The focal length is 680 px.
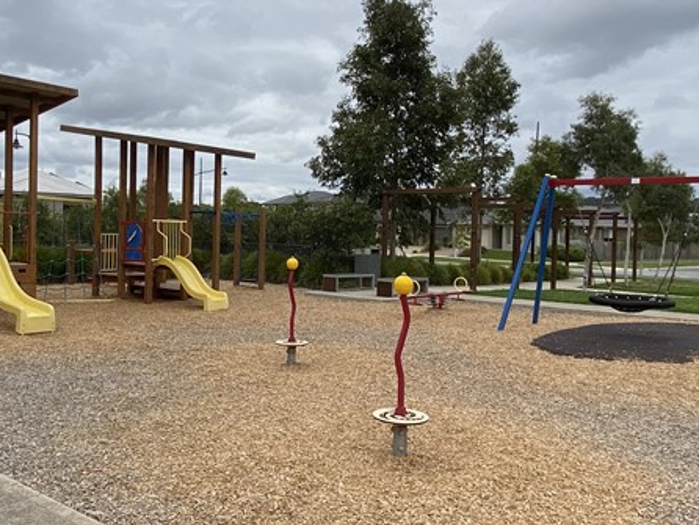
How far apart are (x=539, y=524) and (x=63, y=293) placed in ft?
42.5

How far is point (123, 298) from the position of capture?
13.7 meters

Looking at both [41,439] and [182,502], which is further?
[41,439]

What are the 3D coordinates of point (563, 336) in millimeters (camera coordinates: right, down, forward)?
(3100, 1068, 10283)

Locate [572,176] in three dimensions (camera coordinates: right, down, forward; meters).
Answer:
(7.96, -3.10, 25.11)

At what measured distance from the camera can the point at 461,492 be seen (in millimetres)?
3905

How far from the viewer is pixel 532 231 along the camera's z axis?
34.8 ft

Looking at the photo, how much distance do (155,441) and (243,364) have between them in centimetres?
270

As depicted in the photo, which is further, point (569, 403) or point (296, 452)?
point (569, 403)

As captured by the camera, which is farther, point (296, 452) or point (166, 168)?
point (166, 168)

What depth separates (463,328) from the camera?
11066 mm

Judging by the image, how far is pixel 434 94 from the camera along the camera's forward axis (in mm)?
18868

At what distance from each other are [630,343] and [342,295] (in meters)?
7.52

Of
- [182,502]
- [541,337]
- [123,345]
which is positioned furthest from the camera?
[541,337]

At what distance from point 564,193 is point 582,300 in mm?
9368

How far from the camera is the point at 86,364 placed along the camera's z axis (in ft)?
24.0

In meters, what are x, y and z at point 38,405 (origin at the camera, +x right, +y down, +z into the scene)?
(-2.61, 1.20, 5.57)

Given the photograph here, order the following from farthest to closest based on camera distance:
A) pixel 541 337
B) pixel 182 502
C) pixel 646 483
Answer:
pixel 541 337, pixel 646 483, pixel 182 502

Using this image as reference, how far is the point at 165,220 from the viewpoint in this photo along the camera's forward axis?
1337 cm

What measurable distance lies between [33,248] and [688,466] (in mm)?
9535

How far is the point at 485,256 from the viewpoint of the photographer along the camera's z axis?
4189cm

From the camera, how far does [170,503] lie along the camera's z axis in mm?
3608

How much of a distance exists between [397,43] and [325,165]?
3931 mm
